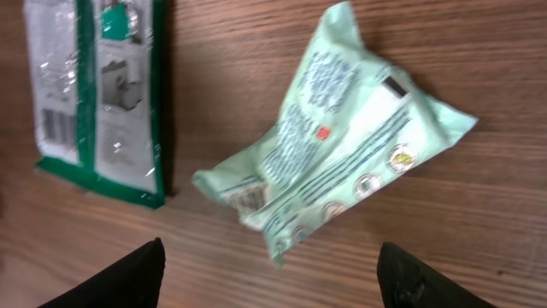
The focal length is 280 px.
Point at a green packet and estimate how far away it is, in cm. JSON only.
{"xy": [361, 127], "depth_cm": 12.1}
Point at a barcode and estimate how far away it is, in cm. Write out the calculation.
Location: (60, 122)
Edge pixels: (58, 111), (58, 144)
Span in the image = 144 - 111 = 33 px
True span ≈ 2.9 cm
Depth = focal length · true span / span in the image = 280 · 2.9 / 33 = 24.6 cm
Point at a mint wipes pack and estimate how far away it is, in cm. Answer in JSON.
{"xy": [96, 37], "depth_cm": 19.6}
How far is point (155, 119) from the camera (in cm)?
19.2
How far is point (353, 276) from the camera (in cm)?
17.3
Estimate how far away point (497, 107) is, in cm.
12.5
